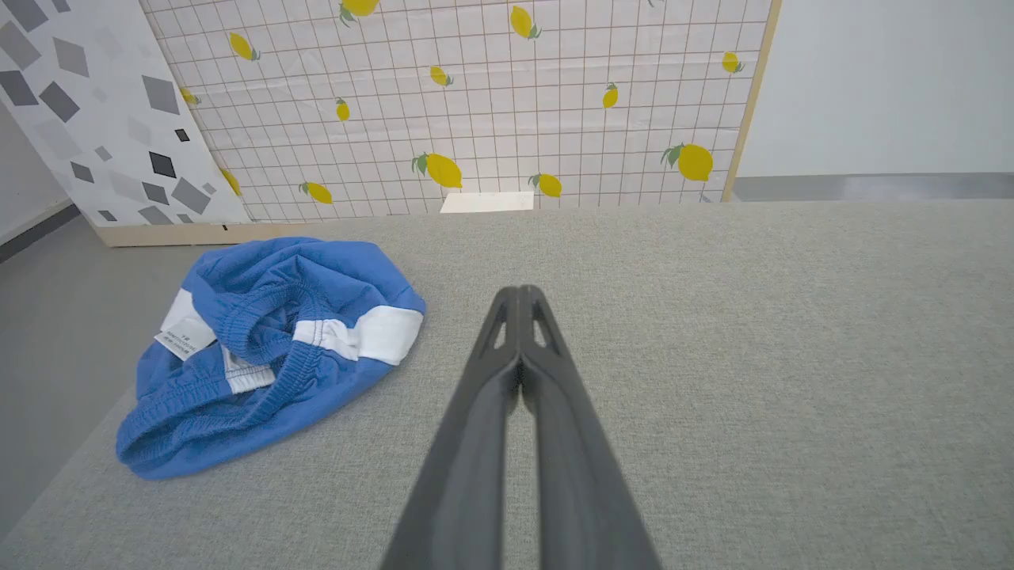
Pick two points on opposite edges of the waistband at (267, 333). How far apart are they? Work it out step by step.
Real span ≈ 18.8 cm
Edge pixels: (135, 397), (399, 271)
Span in pixels = sqrt((399 - 135)^2 + (397 - 271)^2) = 293 px
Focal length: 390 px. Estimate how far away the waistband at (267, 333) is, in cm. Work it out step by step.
Depth = focal length * real span / span in pixels = 390 * 18.8 / 293 = 25.0 cm
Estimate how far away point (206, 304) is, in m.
0.226
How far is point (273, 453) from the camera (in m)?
0.228
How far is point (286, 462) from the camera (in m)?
0.223
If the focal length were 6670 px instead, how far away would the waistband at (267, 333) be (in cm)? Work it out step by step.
Depth = focal length * real span / span in pixels = 6670 * 18.8 / 293 = 428.0 cm
